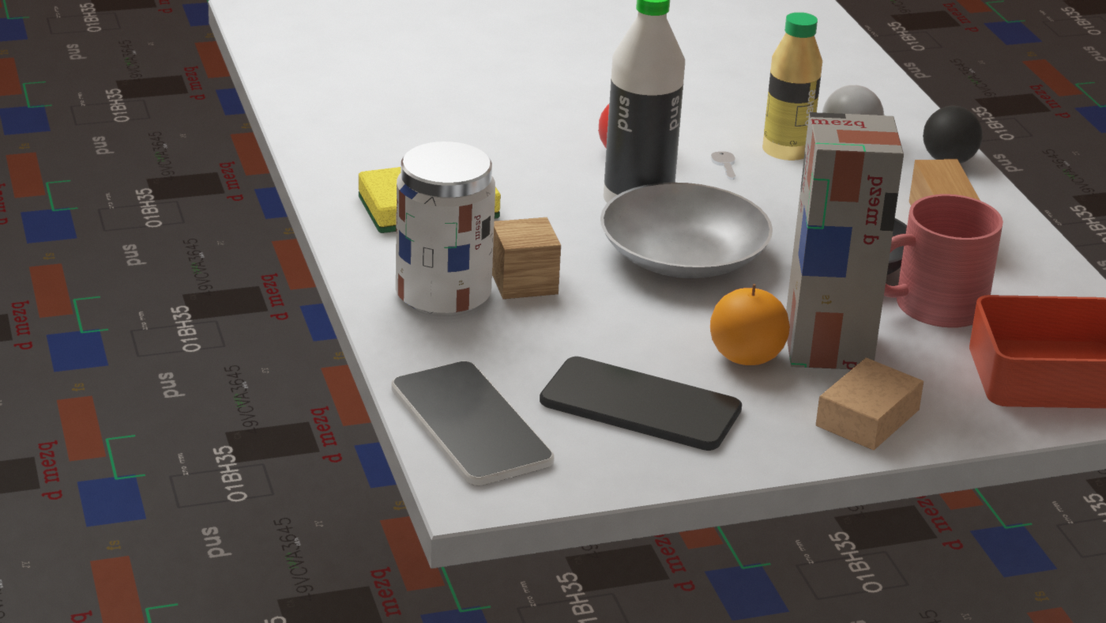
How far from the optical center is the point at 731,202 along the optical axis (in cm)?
207.2

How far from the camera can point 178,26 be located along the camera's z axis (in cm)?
428.9

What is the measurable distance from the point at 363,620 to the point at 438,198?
108.0 centimetres

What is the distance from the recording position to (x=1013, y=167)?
3.959 m

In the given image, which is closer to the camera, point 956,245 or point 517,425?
point 517,425

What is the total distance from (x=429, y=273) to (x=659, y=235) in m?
0.253

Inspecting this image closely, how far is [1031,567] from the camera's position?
2.989 meters

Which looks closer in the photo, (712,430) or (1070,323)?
(712,430)

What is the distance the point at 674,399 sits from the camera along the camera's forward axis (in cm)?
182.5

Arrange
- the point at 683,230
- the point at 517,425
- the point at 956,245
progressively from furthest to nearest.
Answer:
the point at 683,230 > the point at 956,245 > the point at 517,425

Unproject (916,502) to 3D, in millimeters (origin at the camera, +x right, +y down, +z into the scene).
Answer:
(494, 259, 3101)

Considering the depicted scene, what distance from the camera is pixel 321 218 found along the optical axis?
6.776ft

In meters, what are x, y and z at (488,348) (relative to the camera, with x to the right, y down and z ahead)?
(-0.053, 0.030, 1.893)

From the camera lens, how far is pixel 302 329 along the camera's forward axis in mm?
3402

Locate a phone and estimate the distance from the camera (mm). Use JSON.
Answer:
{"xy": [472, 423], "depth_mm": 1783}

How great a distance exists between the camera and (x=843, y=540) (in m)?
3.020

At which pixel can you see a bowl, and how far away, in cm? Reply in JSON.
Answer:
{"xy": [686, 228], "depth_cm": 207.2}

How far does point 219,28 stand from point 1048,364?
1004mm

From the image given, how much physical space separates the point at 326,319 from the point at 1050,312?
1685mm
